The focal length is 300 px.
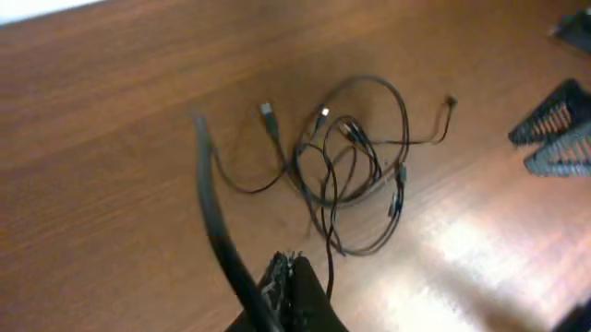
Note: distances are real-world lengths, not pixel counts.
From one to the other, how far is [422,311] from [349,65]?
377 millimetres

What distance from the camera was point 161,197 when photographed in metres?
0.352

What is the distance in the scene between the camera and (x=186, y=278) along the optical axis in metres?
0.349

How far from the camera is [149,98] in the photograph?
362mm

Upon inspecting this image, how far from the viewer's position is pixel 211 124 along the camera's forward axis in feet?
1.244

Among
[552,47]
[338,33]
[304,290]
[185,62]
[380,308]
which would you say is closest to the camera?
[304,290]

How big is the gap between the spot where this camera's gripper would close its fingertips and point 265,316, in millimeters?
37

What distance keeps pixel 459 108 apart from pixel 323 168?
0.268 metres

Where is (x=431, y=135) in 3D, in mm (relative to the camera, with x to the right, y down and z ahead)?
(215, -50, 475)

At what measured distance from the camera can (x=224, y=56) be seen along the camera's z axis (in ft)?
1.298

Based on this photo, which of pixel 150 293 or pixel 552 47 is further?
pixel 552 47

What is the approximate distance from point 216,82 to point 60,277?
0.918 ft

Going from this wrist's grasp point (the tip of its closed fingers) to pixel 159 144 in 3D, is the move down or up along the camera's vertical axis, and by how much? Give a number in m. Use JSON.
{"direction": "up", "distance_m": 0.060}

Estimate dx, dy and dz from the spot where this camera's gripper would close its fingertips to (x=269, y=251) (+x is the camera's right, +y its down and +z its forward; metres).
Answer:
(-0.033, 0.074, 0.285)

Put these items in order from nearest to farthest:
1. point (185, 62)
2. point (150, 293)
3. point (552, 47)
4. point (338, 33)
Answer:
point (150, 293)
point (185, 62)
point (338, 33)
point (552, 47)

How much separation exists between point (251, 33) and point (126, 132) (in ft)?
0.681

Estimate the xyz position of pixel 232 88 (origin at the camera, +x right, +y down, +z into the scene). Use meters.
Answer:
(-0.084, -0.102, 0.393)

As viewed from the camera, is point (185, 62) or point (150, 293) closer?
point (150, 293)

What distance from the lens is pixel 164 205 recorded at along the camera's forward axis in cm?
35.2

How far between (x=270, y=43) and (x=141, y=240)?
30.1 centimetres

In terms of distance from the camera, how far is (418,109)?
0.474 m

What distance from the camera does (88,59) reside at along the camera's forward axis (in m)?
0.348

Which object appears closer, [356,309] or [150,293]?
[150,293]

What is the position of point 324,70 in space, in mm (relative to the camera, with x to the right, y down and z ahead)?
(41, -139, 435)

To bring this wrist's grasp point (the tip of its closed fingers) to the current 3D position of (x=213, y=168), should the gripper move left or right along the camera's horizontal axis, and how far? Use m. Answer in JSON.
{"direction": "left", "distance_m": 0.102}

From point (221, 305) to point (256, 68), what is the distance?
0.305 m

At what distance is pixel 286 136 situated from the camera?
1.332ft
